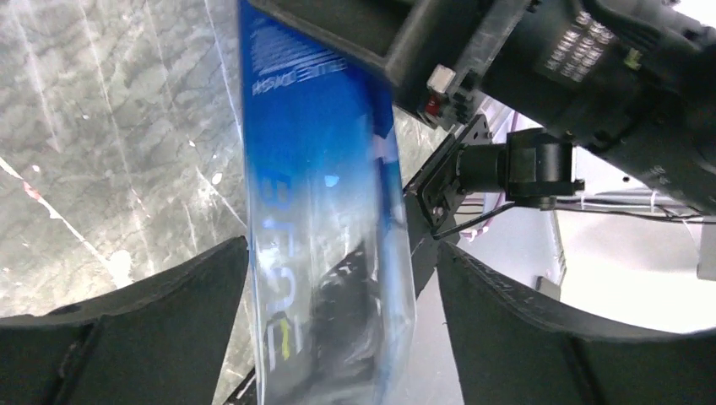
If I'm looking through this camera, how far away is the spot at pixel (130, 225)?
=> 21.8 centimeters
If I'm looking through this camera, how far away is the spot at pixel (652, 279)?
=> 95.4 centimeters
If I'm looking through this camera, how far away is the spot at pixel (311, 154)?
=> 13.5 centimeters
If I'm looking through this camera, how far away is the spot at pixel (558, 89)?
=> 13.9 centimeters
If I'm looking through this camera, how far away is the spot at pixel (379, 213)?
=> 13.2 centimeters
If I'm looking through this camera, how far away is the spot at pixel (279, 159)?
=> 13.4 centimeters
